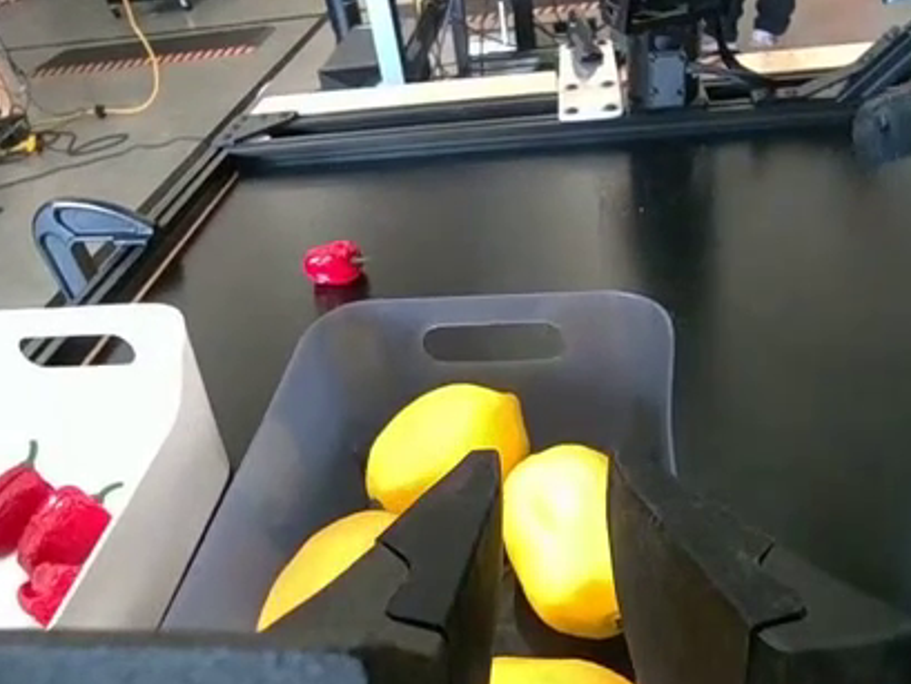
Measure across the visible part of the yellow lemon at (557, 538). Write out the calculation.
Physical size ≈ 6.2 cm
Endpoints: (551, 448), (565, 632)
Apparent size = sqrt((565 - 551)^2 + (632 - 448)^2) = 185 px
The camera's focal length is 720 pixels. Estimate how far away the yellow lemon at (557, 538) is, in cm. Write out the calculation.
Depth = focal length * physical size / apparent size = 720 * 6.2 / 185 = 24.1 cm
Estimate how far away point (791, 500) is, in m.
0.288
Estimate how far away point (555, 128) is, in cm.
56.8
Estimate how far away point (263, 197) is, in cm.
56.8
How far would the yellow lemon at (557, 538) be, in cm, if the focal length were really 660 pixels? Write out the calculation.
Depth = focal length * physical size / apparent size = 660 * 6.2 / 185 = 22.1 cm
